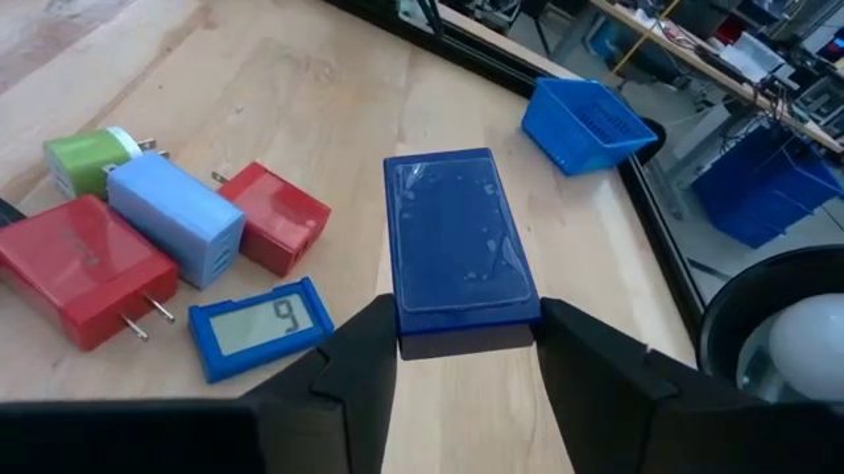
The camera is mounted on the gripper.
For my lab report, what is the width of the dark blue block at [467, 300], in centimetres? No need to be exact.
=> Just about 3 cm.
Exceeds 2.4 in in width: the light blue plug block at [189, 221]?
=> No
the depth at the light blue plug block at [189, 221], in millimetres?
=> 194 mm, roughly.
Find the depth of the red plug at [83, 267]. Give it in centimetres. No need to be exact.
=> Its depth is about 18 cm.
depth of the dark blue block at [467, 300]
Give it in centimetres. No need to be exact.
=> 10 cm from the camera.
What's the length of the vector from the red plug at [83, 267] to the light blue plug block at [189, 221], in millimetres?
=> Around 45 mm, point to point.
